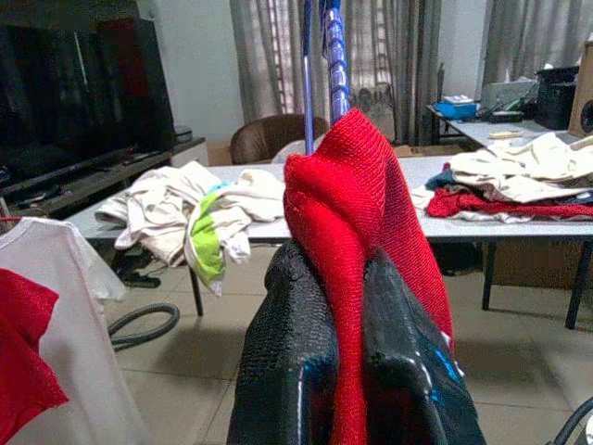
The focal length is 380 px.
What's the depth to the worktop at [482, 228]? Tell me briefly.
Estimated at 79.0cm.
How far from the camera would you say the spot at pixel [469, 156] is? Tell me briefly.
The depth is 99.2cm.
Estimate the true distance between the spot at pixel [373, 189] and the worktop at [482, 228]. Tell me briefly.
About 80.4cm.
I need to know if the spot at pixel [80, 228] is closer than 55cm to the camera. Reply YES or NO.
NO.
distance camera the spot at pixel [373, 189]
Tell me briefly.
7.5cm.
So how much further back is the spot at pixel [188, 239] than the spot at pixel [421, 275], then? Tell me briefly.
The spot at pixel [188, 239] sits 71.6cm further back.
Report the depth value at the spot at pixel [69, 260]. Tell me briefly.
I'd say 84.9cm.
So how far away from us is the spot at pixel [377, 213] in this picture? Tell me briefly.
I'd say 7.4cm.
